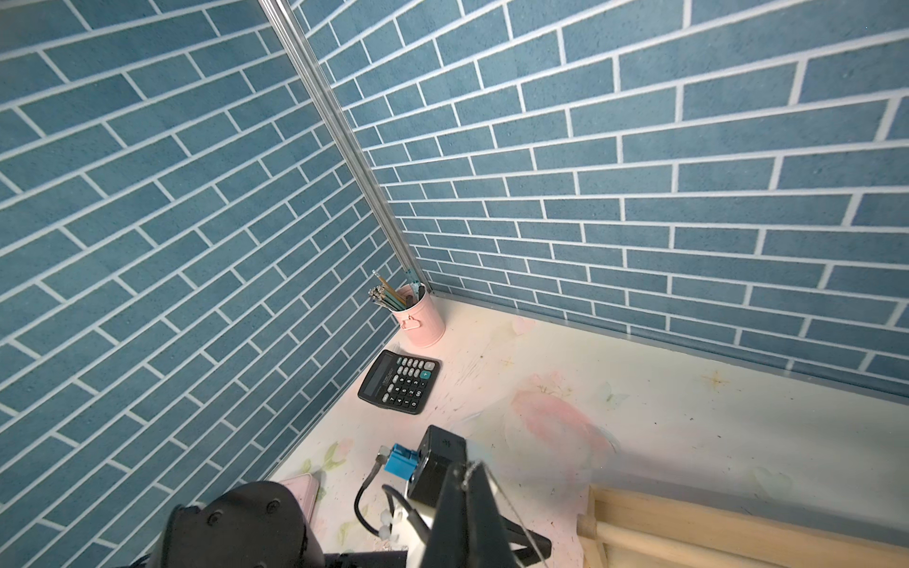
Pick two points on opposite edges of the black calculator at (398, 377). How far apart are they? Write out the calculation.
Real size ≈ 11.3 cm
Edges: (392, 409), (404, 355)
Size in the image = √((404 - 392)² + (409 - 355)²) = 55 px
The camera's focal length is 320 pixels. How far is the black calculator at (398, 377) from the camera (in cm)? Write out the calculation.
Depth = focal length × real size / size in the image = 320 × 11.3 / 55 = 65.7 cm
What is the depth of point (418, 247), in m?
0.849
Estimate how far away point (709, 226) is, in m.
0.413
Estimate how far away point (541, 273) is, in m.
0.645
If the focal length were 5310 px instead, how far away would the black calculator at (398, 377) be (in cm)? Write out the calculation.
Depth = focal length × real size / size in the image = 5310 × 11.3 / 55 = 1091.0 cm
